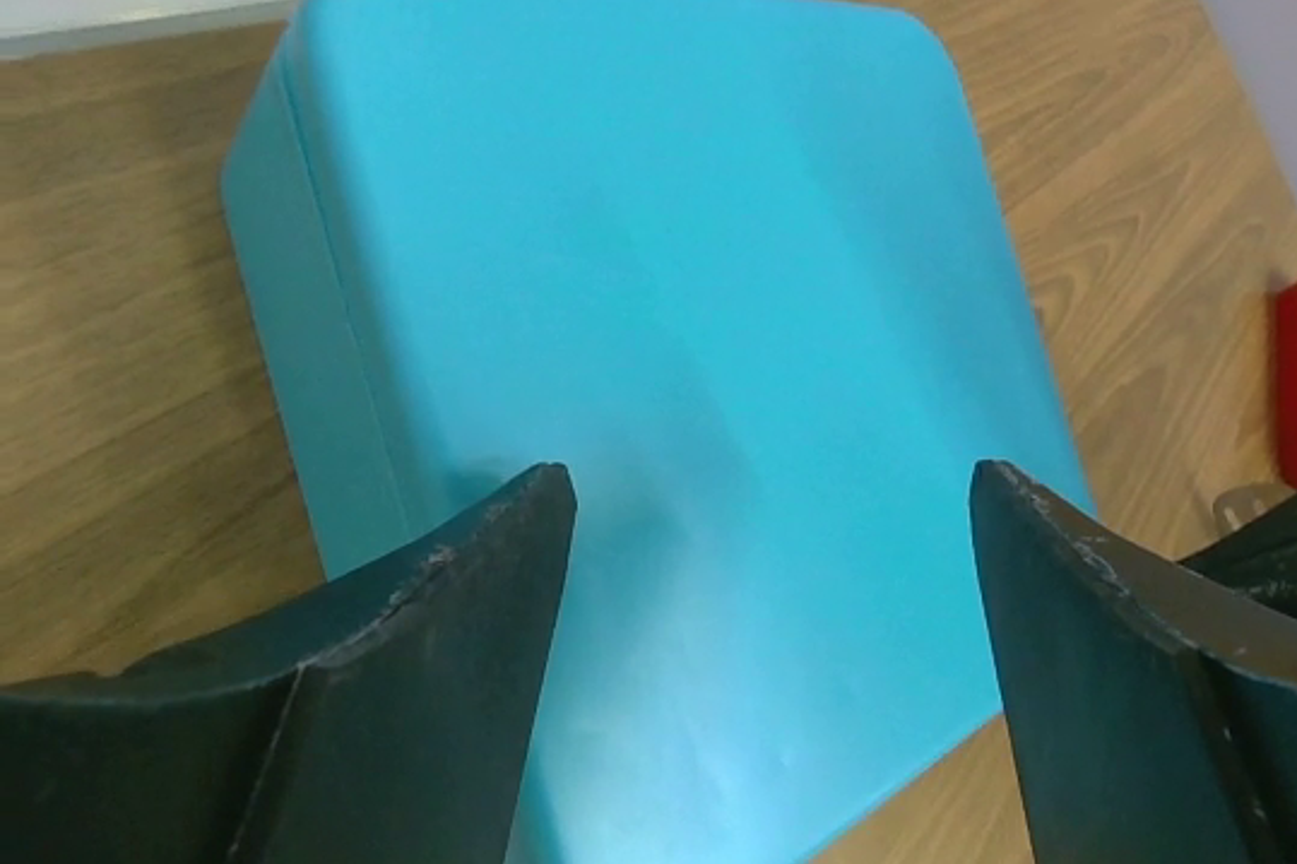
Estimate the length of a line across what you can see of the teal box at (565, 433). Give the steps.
Real size ~ 18.9 cm
Edges: (311, 514), (1022, 290)
Size in the image = sqrt((1022 - 311)**2 + (514 - 290)**2) = 745 px
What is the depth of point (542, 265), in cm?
17.0
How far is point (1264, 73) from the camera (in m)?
0.709
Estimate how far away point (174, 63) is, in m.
0.203
